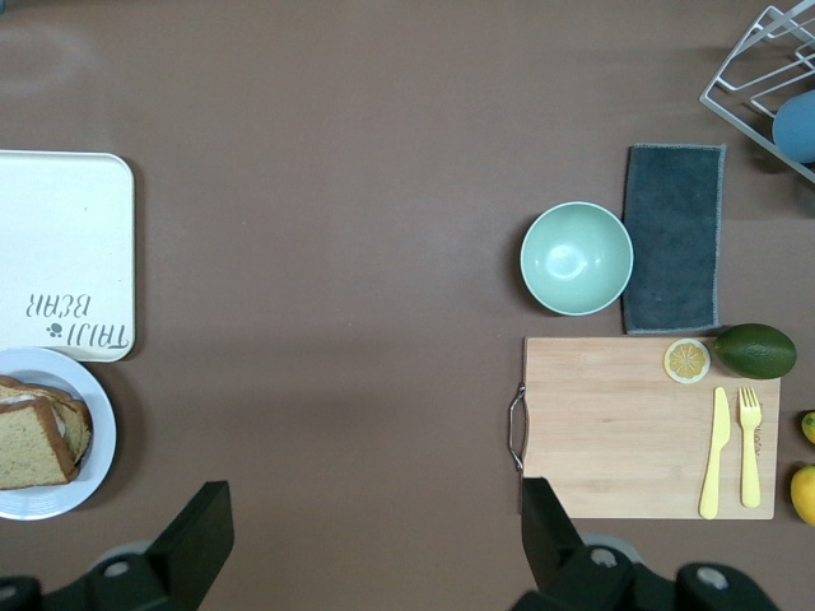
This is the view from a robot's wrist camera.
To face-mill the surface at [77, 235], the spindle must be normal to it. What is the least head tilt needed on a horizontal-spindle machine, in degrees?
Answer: 89 degrees
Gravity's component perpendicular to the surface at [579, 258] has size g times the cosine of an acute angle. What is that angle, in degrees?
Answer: 10 degrees
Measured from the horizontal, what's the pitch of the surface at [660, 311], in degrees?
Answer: 1 degree
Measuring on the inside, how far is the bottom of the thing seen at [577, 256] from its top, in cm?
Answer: 3.3cm
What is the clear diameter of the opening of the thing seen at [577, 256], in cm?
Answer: 12.2cm
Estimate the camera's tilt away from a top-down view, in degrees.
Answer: 3 degrees
